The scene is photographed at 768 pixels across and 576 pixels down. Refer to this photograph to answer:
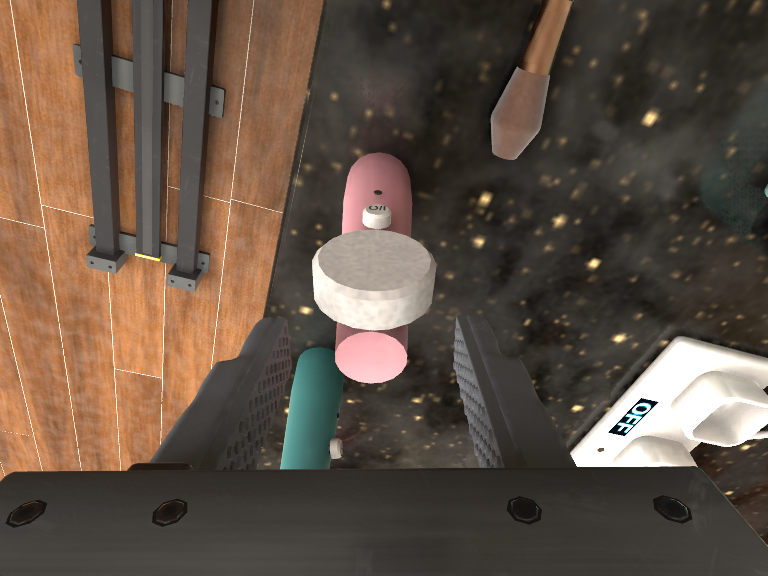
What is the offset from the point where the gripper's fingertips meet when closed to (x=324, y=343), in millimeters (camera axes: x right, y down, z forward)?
(-40, 22, 179)

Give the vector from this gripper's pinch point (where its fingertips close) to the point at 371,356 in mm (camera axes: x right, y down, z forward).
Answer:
(0, 4, -9)

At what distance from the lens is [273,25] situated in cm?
88.8

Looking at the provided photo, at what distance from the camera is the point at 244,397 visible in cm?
11.6

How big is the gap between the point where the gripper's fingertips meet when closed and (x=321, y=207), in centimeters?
13.6

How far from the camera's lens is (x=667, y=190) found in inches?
10.55

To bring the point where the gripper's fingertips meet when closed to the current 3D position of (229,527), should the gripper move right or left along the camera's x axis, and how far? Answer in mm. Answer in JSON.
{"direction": "left", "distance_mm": 17}

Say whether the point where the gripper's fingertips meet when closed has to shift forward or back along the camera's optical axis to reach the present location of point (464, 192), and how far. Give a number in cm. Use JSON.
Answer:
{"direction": "forward", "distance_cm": 10.7}

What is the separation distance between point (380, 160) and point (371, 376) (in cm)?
13.1

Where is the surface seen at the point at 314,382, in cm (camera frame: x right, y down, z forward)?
(-4.7, 6.4, 31.7)

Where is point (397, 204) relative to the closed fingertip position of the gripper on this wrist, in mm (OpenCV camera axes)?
(10, -57, 53)

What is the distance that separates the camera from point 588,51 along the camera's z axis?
22.5 centimetres

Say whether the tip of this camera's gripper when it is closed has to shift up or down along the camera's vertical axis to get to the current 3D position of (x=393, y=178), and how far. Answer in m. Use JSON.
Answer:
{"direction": "up", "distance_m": 0.073}

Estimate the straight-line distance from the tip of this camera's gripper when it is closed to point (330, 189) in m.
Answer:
0.13

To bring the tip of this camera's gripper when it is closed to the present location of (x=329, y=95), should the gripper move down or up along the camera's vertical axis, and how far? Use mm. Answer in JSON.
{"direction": "up", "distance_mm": 117}

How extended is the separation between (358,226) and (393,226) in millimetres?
15

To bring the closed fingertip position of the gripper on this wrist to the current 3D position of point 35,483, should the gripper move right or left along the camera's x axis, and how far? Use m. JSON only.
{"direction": "left", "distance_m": 0.050}

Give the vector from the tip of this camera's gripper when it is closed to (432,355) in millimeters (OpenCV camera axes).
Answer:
(40, 32, 186)

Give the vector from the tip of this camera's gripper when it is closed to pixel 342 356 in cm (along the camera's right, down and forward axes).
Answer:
(-1.0, 0.4, -0.9)
